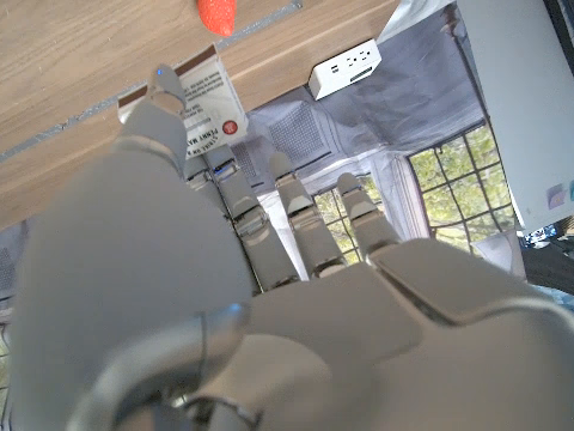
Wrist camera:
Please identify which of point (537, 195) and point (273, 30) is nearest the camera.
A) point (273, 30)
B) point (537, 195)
A)
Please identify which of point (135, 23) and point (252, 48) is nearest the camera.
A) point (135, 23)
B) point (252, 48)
A)
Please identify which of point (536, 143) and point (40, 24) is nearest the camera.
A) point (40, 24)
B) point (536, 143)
A)
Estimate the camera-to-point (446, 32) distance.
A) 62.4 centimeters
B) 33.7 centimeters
A)
